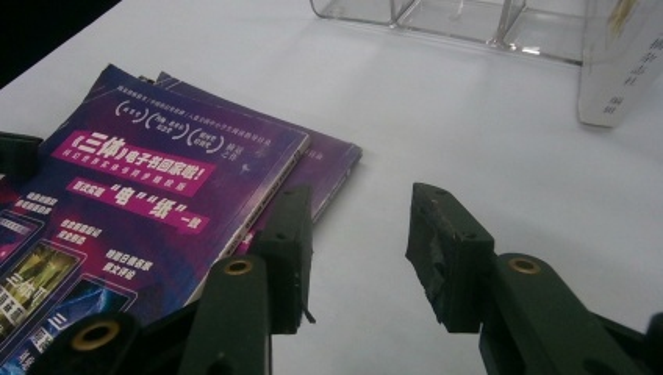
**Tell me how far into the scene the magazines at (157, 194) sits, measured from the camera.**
The camera is 196 millimetres from the magazines at (157, 194).

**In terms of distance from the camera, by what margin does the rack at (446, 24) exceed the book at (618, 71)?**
Around 101 millimetres, I think.

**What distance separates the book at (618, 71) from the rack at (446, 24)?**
Around 130 millimetres, point to point.

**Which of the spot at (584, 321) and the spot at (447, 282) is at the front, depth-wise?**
That's the spot at (584, 321).

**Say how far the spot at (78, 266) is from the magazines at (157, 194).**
Roughly 54 millimetres in a straight line.

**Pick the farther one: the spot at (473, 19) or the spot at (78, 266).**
The spot at (473, 19) lies farther out.

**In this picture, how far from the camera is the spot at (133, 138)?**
About 228 millimetres from the camera.

